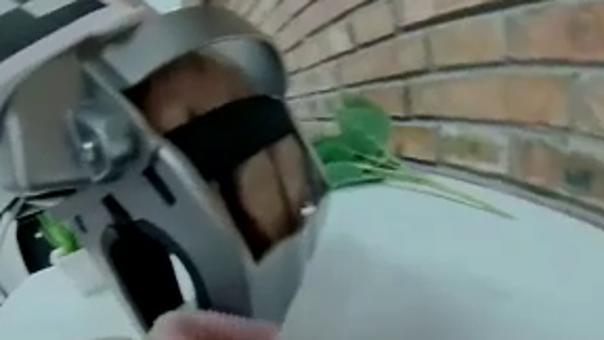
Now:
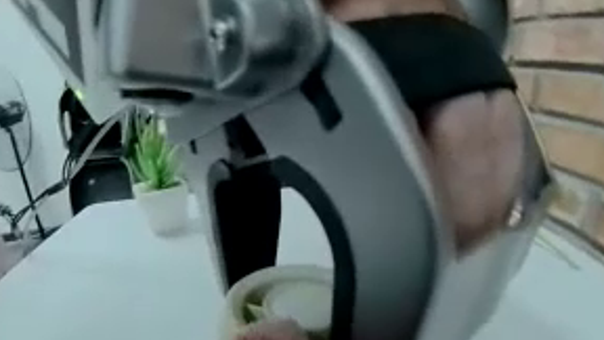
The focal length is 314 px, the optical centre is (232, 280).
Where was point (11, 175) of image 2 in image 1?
out of view
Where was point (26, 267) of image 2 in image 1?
out of view
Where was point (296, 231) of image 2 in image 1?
hidden
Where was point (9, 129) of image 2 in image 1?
out of view
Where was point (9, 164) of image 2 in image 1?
out of view
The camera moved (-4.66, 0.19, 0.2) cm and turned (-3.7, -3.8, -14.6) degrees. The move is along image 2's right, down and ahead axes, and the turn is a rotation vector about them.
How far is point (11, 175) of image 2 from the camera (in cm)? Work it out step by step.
In image 1: out of view, so can't triangulate
Estimated depth ~ 202.8 cm
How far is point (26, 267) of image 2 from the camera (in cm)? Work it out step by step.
In image 1: out of view, so can't triangulate
Estimated depth ~ 28.1 cm
